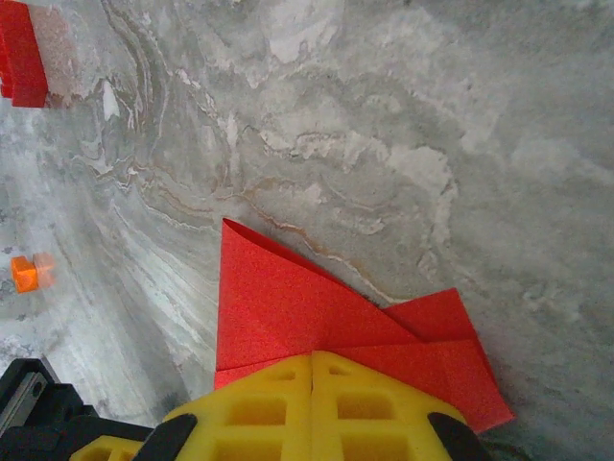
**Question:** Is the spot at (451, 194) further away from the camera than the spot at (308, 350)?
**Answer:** No.

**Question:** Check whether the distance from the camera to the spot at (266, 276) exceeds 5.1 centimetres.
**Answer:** Yes.

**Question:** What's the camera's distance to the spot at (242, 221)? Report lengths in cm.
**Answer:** ~11.1 centimetres.

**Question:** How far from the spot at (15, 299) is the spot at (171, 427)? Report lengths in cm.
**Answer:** ~72.0 centimetres.

